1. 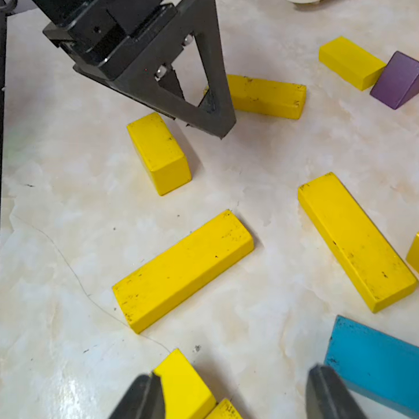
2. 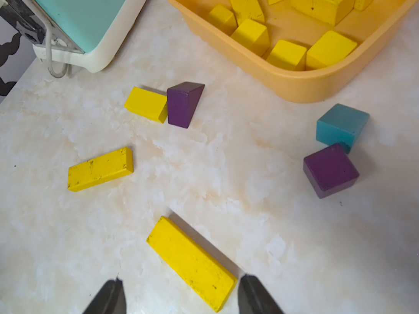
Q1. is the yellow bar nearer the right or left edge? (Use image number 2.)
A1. left

